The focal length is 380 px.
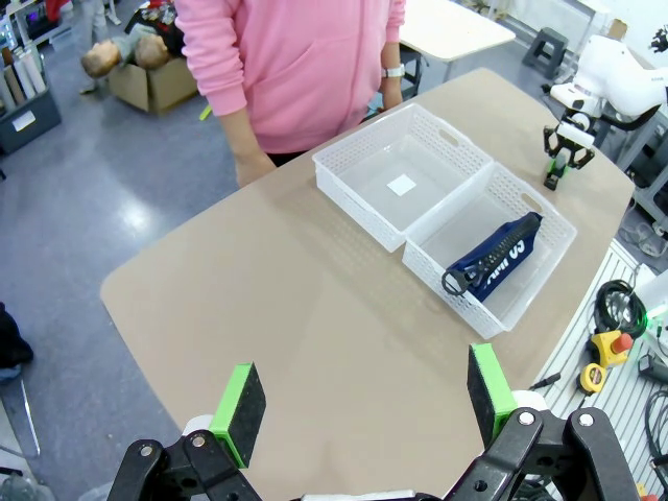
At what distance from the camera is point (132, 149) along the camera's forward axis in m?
1.945

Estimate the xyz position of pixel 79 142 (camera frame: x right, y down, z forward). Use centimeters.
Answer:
(-163.6, -73.3, 196.1)

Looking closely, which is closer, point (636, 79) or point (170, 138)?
point (636, 79)

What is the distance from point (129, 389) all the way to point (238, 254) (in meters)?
1.076

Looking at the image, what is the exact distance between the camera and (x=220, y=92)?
0.619m

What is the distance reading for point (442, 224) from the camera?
2.184 feet

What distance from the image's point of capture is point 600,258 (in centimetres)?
68.7

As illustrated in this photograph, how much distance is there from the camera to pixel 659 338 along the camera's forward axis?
27.15 inches

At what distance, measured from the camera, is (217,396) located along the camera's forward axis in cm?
48.8

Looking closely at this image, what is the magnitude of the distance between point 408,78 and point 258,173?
195.9 centimetres

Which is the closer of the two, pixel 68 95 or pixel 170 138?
pixel 170 138

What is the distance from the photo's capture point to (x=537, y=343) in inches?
22.56

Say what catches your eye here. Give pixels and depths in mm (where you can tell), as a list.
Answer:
- pouch (491, 256): 542 mm
- baskets (355, 192)
- emergency stop button (611, 350): 656 mm

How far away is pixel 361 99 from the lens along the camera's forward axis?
84.1 centimetres

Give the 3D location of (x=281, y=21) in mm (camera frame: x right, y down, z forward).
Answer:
(-95, -410, 567)

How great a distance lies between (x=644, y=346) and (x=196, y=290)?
3.389 feet

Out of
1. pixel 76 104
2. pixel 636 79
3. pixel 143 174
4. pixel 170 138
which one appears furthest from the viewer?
pixel 76 104

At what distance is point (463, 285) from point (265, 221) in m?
0.345
